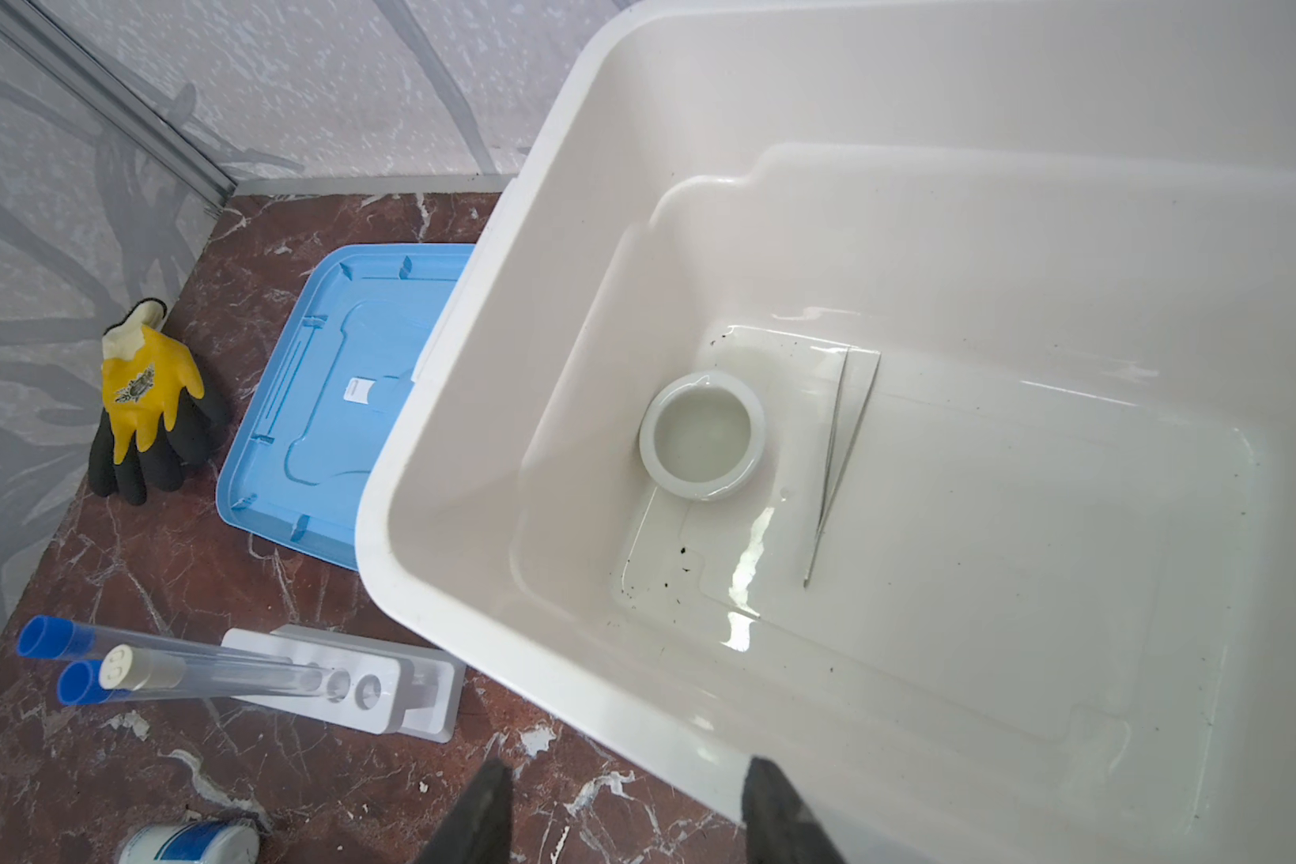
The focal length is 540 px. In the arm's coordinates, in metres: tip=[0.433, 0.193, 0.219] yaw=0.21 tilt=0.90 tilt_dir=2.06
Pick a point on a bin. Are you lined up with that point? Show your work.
Bin: pixel (950, 99)
Spot straight below the gripper: (664, 765)
Gap right in the picture ≈ 0.105 m
Gap up in the picture ≈ 0.196 m
Picture right, in the arm's axes = (cos(yaw), sin(yaw)) = (cos(0.21), sin(0.21)) = (0.978, 0.208)
Picture up, in the arm's axes = (-sin(yaw), cos(yaw)) = (-0.208, 0.978)
Move = gap right × picture right + gap up × picture up = 0.105 × (0.978, 0.208) + 0.196 × (-0.208, 0.978) = (0.062, 0.214) m
Goal = tip + move = (0.433, 0.193) + (0.062, 0.214) = (0.495, 0.407) m
Distance to move = √(0.062² + 0.214²) = 0.223 m
Lined up (within 0.02 m)? 0.223 ≥ 0.02, so no
